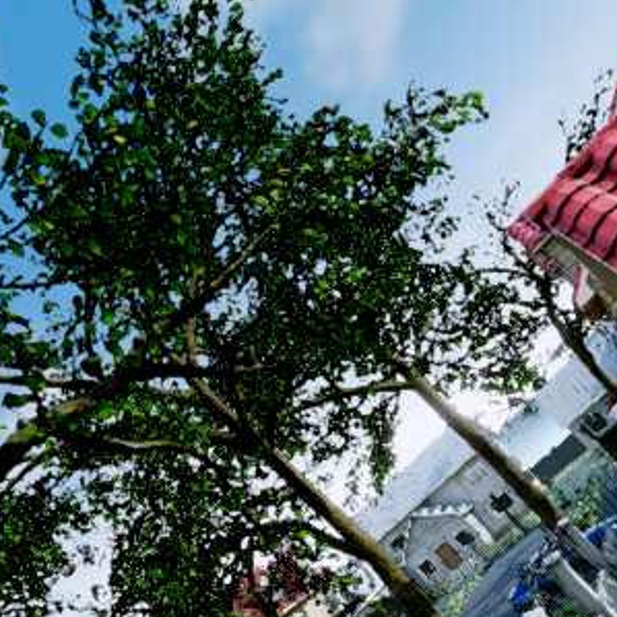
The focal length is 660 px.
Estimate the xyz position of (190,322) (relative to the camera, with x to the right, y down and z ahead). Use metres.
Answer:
(-2.82, 0.45, 15.85)

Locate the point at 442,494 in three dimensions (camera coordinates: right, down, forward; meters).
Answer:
(11.16, 15.66, 53.68)

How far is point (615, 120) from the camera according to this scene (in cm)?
690

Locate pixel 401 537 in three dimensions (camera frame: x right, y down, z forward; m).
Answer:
(8.03, 19.92, 54.78)

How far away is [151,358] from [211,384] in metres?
14.9

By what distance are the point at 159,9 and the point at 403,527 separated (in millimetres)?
52423

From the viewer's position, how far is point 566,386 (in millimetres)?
52520

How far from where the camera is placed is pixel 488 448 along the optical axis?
28.9m

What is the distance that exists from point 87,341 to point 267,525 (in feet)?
20.2

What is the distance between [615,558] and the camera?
49.1ft

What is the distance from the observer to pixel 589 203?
6290 millimetres

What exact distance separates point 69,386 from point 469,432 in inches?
788

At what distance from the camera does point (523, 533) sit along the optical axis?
4305 cm

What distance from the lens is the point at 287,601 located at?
127ft

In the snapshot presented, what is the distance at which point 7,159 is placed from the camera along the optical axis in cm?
430

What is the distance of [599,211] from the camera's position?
6.01 m

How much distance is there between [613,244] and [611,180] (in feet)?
3.30
